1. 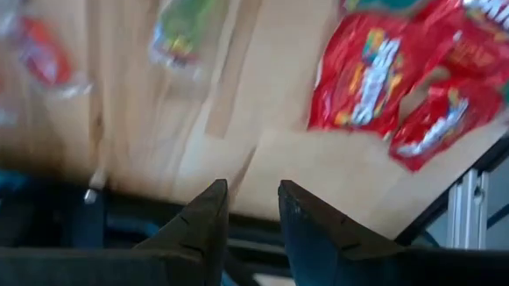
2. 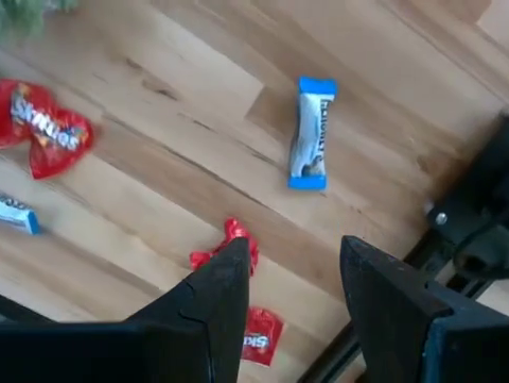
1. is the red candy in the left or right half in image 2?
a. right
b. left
b.
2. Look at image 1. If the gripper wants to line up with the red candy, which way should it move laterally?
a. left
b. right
b.
